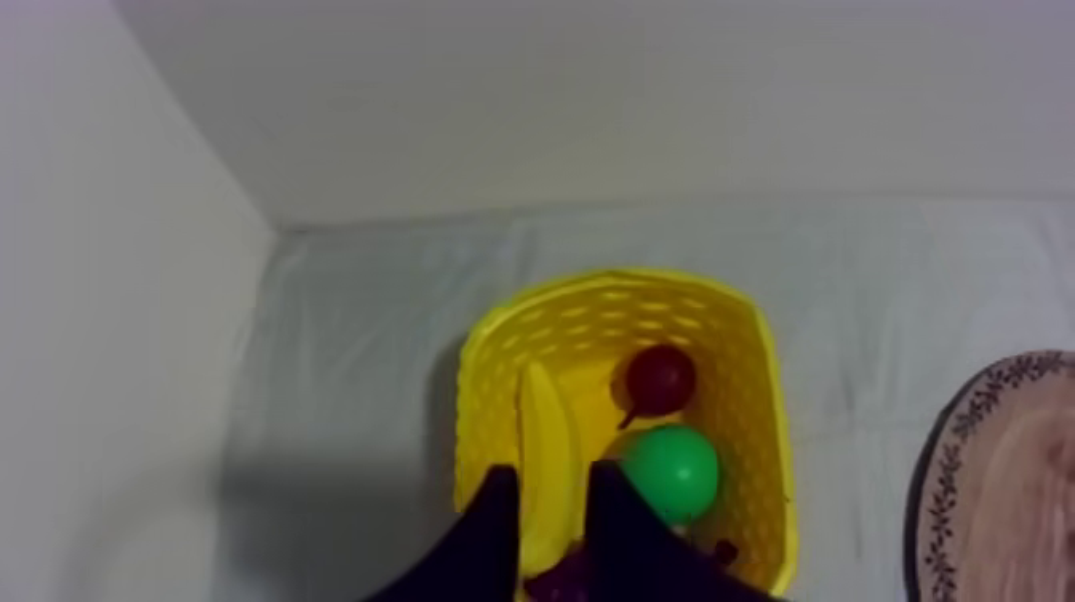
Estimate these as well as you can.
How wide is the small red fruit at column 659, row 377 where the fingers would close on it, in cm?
Somewhere near 5.2 centimetres.
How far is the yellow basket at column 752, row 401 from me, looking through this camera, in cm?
It's 37.2 centimetres away.
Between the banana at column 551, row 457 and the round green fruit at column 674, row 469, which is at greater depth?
My answer is the banana.
